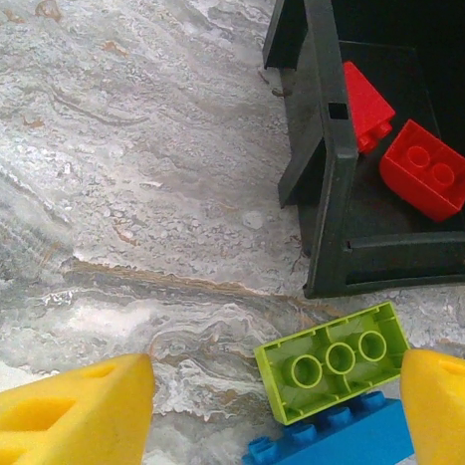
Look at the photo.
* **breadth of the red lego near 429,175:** 1.9 inches
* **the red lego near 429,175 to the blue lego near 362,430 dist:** 5.0 inches
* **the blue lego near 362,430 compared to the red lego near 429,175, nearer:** the blue lego
